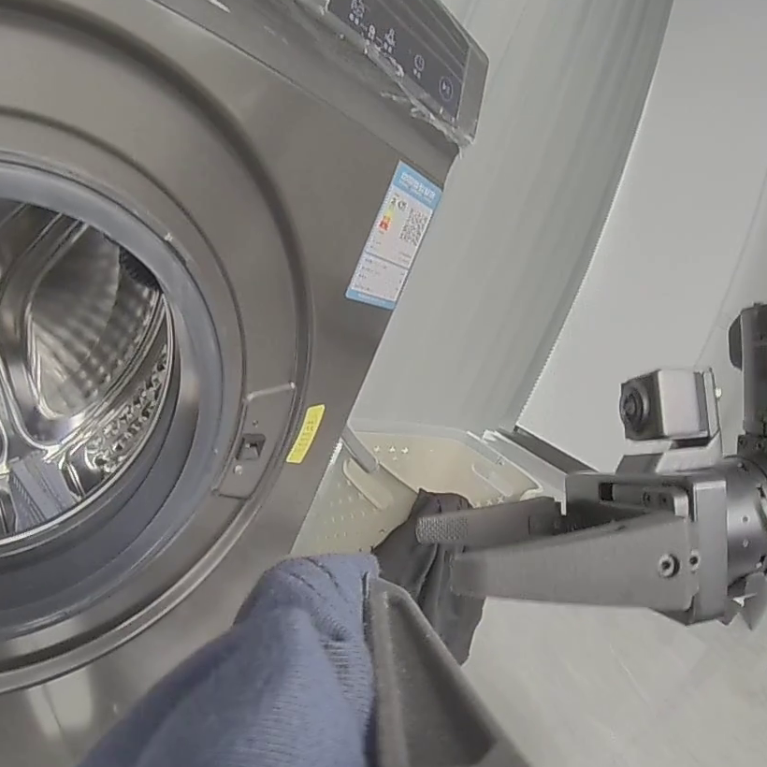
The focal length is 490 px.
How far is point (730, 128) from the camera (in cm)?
188.9
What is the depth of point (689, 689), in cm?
85.7
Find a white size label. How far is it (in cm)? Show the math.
Pixel: (412, 197)
Opposite edges: (367, 303), (422, 175)
Span in the image = sqrt((422 - 367)^2 + (303 - 175)^2) = 139 px
Actual span: about 11.1 cm
Depth = focal length * actual span / span in the image = 490 * 11.1 / 139 = 39.1 cm
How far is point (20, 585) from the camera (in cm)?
30.0
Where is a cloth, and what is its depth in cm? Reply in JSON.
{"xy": [412, 567], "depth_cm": 63.3}
